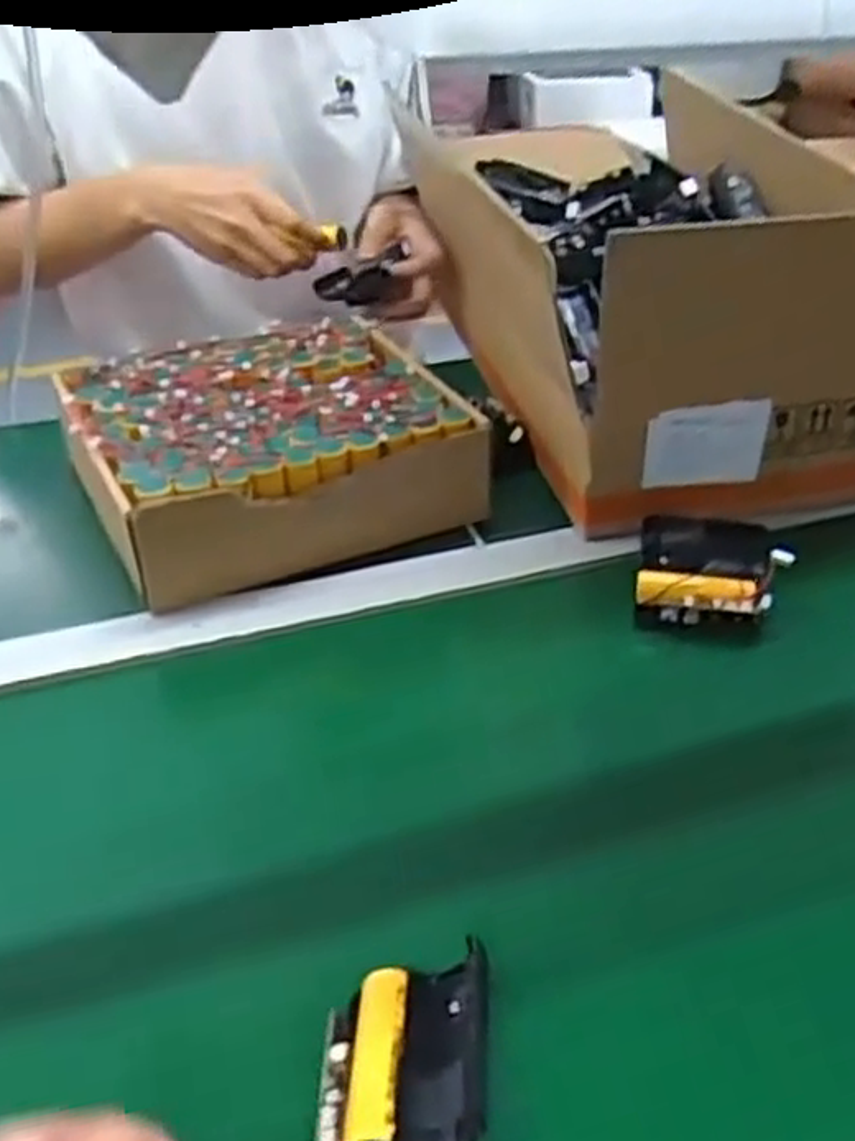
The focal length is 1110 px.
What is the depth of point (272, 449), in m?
0.740
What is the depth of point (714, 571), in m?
0.677
